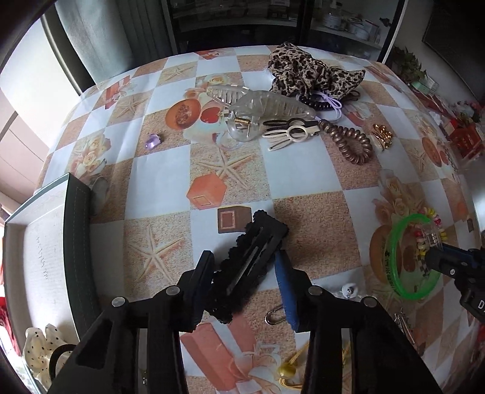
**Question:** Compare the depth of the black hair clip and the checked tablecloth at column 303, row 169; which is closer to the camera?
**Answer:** It looks like the black hair clip is nearer.

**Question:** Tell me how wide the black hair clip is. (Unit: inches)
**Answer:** The black hair clip: about 1.1 inches.

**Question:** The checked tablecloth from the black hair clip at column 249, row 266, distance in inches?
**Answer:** About 3.5 inches.

